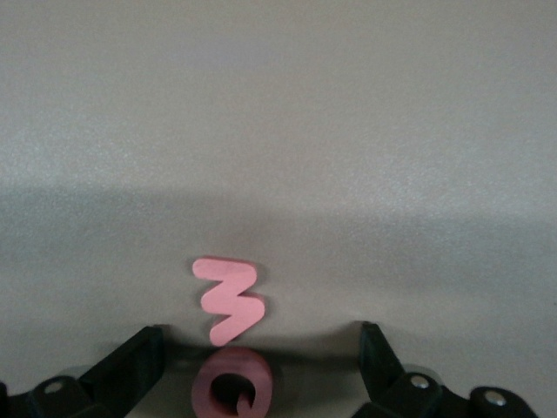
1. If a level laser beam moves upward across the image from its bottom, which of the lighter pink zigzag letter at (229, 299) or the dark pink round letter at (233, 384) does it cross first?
The dark pink round letter.
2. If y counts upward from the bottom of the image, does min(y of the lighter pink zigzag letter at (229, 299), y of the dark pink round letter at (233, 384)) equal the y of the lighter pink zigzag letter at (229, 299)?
No.
